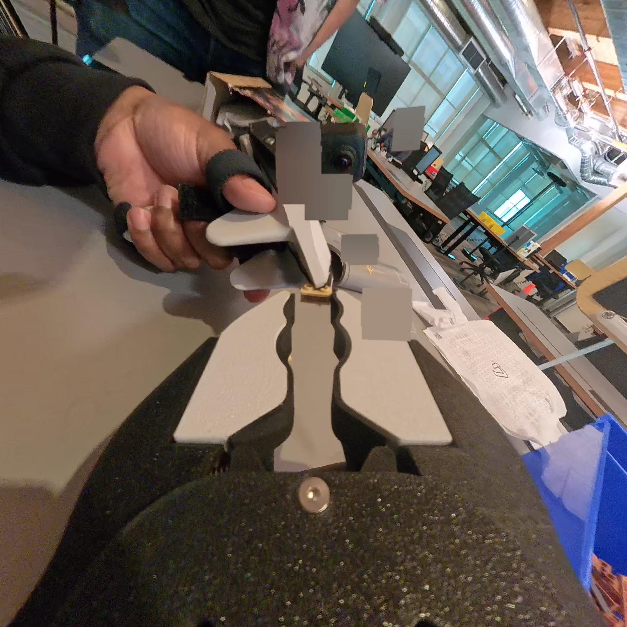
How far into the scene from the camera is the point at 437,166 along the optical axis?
4991 mm

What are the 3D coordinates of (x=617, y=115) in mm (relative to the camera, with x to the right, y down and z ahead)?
(5098, -3323, 4414)

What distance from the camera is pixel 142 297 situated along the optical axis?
191 millimetres

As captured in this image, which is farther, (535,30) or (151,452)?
(535,30)

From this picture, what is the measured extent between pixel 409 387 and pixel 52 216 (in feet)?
0.869

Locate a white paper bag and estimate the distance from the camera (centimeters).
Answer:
(492, 373), 37.4 centimeters

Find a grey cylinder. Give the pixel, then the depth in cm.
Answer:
(369,275), 34.4 cm

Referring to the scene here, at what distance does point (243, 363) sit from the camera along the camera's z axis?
83 millimetres

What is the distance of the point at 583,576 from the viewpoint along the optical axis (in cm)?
10.2

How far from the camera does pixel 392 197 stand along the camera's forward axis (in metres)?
2.492

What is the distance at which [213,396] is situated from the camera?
73 millimetres

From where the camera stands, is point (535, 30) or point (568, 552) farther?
point (535, 30)

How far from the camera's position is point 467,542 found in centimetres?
4.4

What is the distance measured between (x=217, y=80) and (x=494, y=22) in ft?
21.427

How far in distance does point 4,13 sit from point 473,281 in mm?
5311

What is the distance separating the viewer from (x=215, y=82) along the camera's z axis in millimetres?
410

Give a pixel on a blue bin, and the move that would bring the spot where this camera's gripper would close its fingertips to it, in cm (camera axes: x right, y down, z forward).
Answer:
[583,492], offset (16.1, 11.6, 1.3)

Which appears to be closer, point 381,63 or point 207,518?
point 207,518

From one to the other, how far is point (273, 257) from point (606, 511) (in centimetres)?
41.2

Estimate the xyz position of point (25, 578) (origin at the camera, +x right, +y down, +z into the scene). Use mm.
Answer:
(-105, 97, 96)
